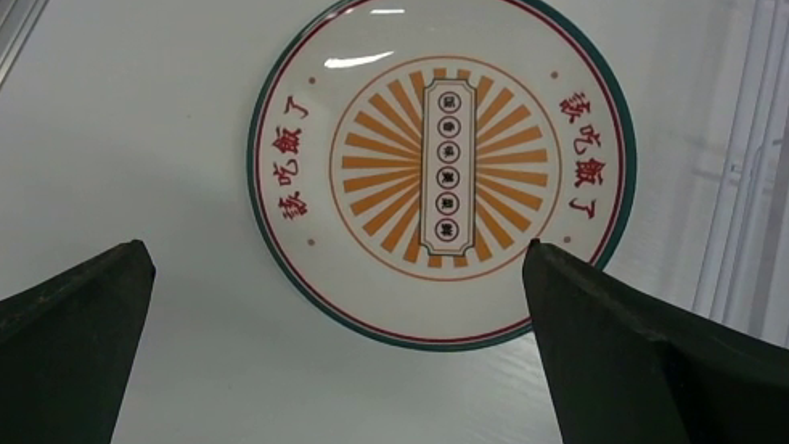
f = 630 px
Which is closer to the manipulator's fingertips, the dish rack seen at <786, 258> or the plate seen at <441, 126>? Tell me briefly.

It's the plate that's closer.

